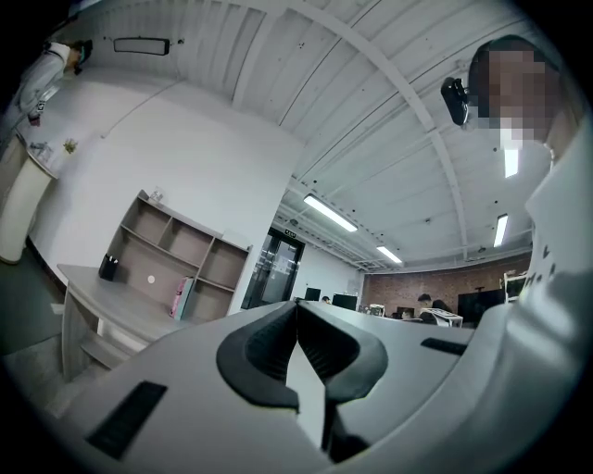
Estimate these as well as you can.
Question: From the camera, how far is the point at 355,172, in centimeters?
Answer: 190.4 cm

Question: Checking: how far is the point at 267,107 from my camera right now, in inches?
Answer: 52.5 in

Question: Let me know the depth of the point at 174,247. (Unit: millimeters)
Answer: 767 mm

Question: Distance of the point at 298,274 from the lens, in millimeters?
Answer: 4063 mm

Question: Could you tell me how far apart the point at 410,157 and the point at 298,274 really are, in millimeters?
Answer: 3733 mm

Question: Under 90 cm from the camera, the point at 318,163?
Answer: No

